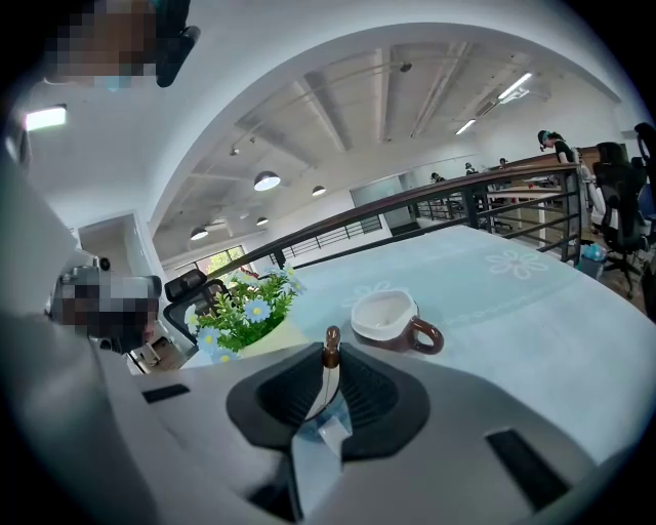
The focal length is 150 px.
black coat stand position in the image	not found
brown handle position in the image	(436, 347)
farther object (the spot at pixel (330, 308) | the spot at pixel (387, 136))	the spot at pixel (387, 136)
